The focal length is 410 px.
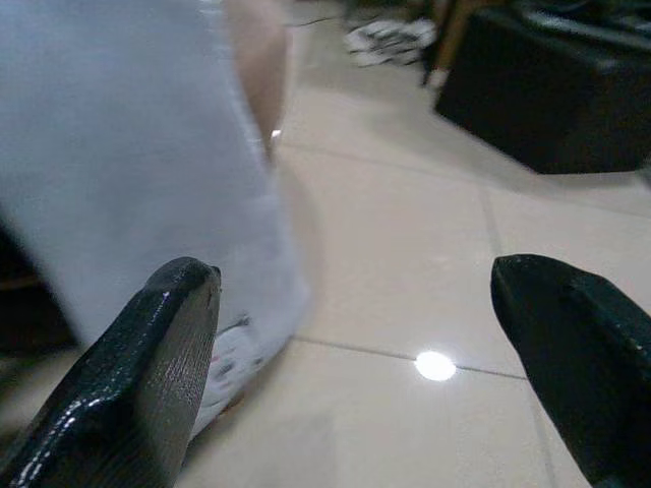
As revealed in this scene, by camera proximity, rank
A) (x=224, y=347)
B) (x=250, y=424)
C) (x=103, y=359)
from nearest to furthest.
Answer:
1. (x=103, y=359)
2. (x=224, y=347)
3. (x=250, y=424)

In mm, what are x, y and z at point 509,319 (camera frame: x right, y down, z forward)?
(43, 19, 97)

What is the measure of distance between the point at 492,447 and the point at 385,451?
165 mm

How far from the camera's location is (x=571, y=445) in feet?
0.256

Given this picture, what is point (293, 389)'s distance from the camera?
1.994 feet

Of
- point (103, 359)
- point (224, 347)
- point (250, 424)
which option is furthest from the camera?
point (250, 424)

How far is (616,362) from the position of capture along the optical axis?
0.208 ft

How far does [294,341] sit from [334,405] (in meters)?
0.117

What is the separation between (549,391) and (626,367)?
2.2 centimetres

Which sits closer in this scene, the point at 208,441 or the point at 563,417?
the point at 563,417

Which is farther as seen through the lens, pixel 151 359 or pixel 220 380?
pixel 220 380

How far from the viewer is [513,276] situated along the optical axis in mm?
94

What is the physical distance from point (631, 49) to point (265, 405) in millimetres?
1108

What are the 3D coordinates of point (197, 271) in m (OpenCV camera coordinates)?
(-0.028, 0.007, 0.088)

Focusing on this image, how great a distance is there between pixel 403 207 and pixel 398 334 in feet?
1.051

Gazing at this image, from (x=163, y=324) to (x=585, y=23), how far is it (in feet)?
4.355

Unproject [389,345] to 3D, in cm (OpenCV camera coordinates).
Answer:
(10.3, 17.4, 69.1)

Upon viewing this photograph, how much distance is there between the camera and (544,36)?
0.971 metres

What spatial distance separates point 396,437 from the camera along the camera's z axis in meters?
0.587

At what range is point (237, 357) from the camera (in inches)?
18.52

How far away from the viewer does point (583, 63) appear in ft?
3.028

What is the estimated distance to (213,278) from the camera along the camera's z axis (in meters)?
0.097

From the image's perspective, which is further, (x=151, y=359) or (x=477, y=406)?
(x=477, y=406)
